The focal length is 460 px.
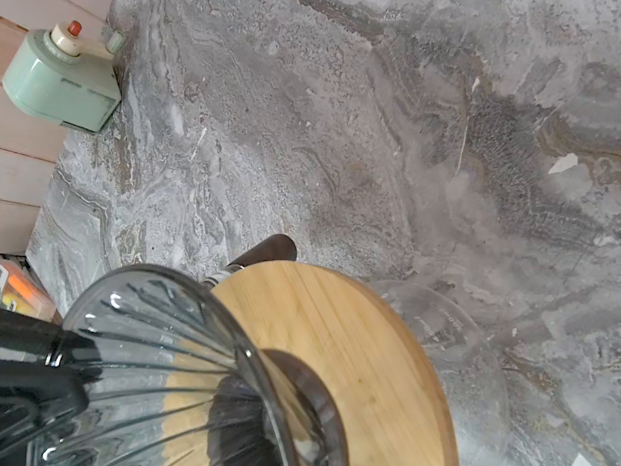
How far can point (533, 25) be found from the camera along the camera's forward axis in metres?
0.24

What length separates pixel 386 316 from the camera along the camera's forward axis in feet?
0.45

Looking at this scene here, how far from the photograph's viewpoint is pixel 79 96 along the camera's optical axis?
434mm

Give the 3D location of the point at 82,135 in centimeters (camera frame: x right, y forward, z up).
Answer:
(-25.5, 50.5, 10.1)

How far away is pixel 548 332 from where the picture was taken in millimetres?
217

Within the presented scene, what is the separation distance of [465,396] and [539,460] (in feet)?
0.13

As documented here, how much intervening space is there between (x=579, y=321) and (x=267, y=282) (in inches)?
5.85

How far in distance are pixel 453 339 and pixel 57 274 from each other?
0.44 m

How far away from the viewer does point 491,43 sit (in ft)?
0.82

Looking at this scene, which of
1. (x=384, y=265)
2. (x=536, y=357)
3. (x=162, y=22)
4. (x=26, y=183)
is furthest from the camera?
(x=26, y=183)

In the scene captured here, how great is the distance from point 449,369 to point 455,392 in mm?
12

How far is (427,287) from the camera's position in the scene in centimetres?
25.4

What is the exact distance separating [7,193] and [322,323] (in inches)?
23.97

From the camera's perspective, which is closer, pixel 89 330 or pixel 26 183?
pixel 89 330

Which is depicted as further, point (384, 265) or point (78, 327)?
point (384, 265)

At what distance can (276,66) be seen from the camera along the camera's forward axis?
1.127 feet

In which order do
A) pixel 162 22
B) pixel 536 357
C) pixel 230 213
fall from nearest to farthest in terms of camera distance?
pixel 536 357 < pixel 230 213 < pixel 162 22

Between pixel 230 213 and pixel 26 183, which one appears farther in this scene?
pixel 26 183

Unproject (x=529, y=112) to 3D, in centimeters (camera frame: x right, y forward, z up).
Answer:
(11.0, 23.6, 5.7)

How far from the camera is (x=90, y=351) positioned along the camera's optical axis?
0.14m

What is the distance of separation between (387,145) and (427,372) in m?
0.17

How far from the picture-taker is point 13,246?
24.77 inches

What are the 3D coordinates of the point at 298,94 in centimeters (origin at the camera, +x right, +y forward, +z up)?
(-0.9, 32.7, 9.1)
